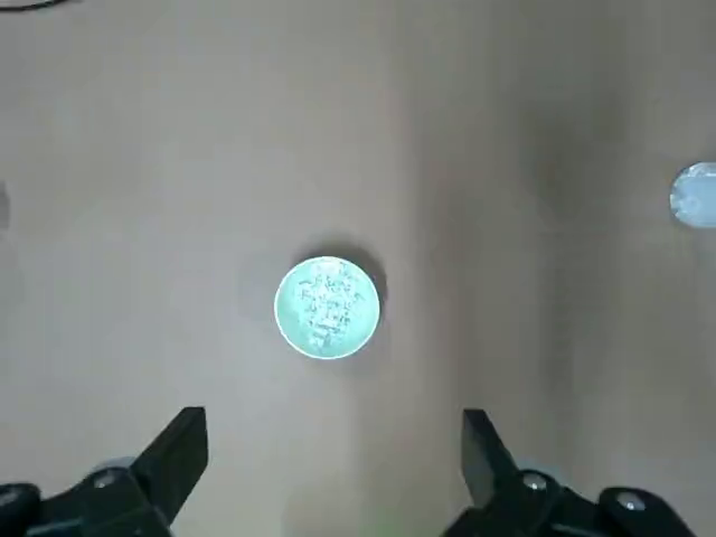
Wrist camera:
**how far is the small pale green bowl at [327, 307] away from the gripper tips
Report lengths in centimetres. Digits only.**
44

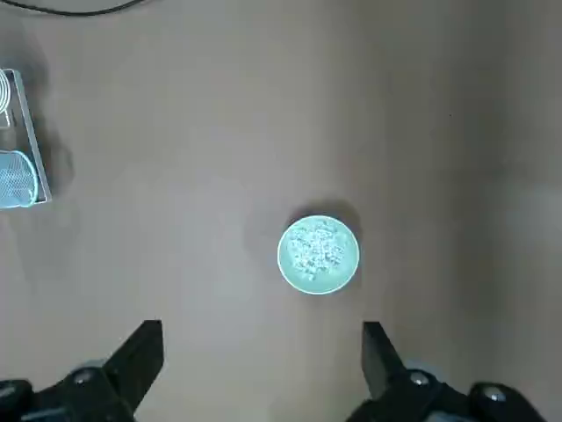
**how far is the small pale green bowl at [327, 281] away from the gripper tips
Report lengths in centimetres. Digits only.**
45

